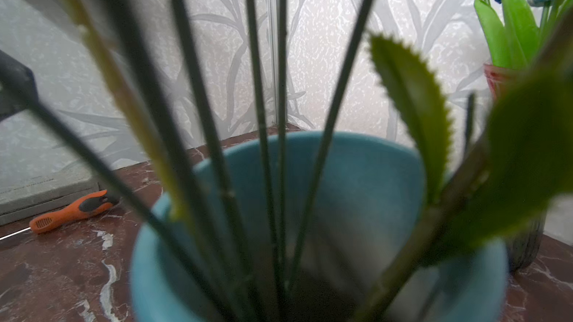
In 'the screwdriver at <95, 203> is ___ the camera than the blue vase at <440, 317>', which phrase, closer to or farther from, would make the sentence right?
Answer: farther from
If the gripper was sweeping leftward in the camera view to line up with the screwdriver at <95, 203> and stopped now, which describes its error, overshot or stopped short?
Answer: stopped short
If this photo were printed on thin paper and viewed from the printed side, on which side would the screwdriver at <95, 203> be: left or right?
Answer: left
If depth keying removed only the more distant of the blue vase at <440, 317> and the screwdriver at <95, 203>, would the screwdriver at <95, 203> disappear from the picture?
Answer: yes
